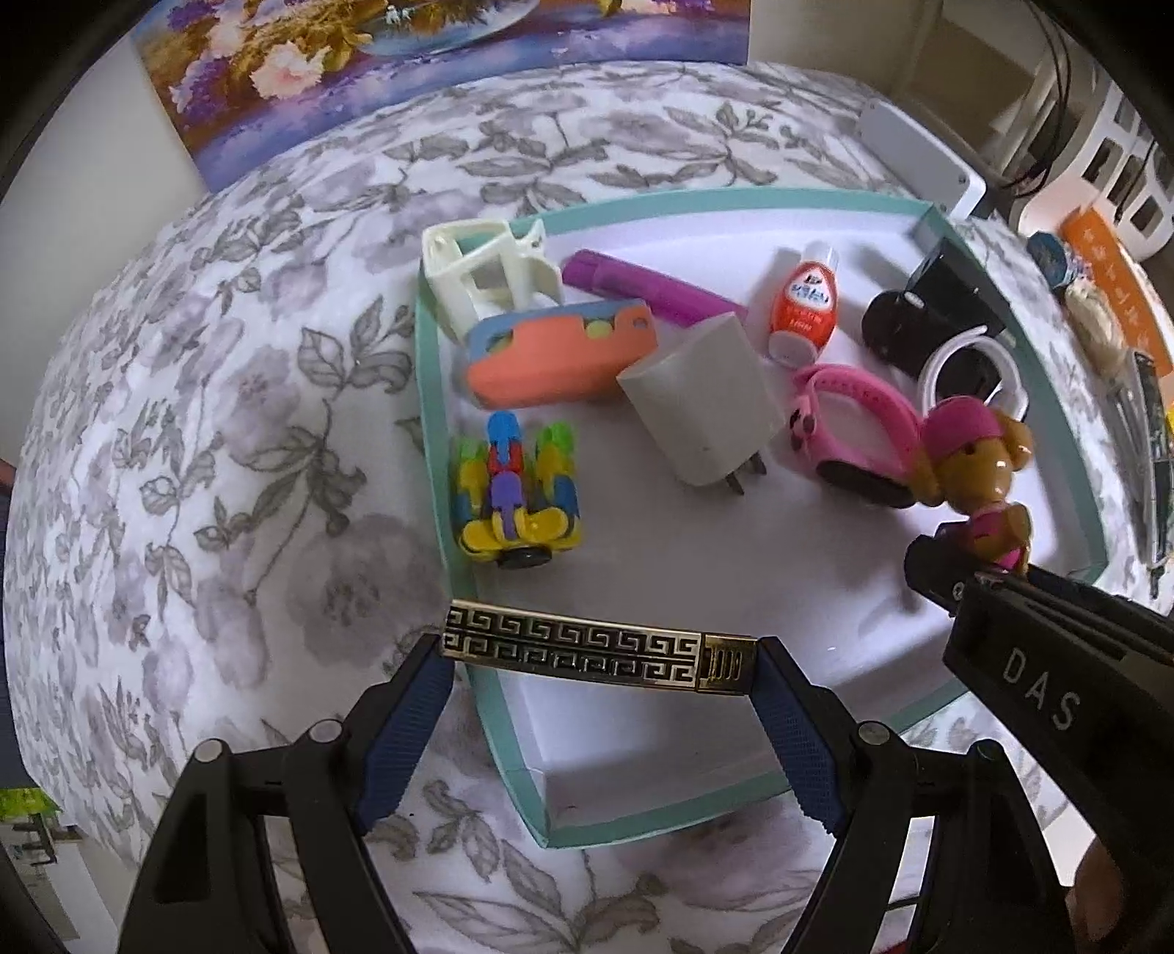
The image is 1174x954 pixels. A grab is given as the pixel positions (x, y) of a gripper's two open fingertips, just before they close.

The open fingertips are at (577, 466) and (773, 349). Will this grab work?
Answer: Yes

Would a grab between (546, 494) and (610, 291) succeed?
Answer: No

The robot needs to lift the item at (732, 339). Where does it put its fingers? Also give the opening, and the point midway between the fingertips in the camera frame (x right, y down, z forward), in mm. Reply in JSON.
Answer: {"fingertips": [[620, 489], [759, 347]], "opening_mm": 78, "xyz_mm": [35, -36, 150]}

